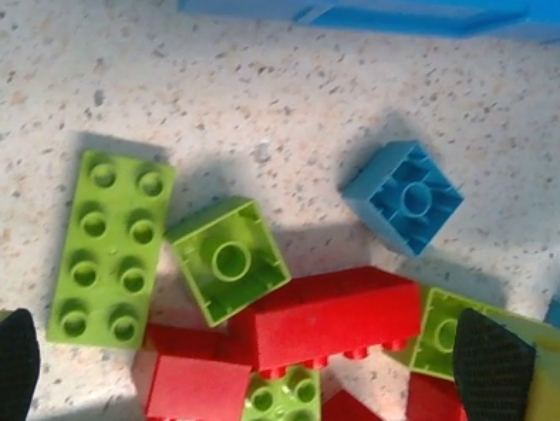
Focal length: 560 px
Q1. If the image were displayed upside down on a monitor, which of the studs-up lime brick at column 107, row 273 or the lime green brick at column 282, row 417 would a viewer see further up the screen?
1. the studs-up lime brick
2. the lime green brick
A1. 2

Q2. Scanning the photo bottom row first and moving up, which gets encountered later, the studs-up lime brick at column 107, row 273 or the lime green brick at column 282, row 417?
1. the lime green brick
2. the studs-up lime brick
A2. 2

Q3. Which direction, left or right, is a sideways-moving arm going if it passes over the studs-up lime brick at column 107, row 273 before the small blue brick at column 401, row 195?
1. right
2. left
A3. 1

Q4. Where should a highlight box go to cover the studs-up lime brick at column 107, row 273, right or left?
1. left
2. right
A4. 1

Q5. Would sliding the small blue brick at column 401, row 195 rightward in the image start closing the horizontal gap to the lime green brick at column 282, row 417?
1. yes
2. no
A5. 2

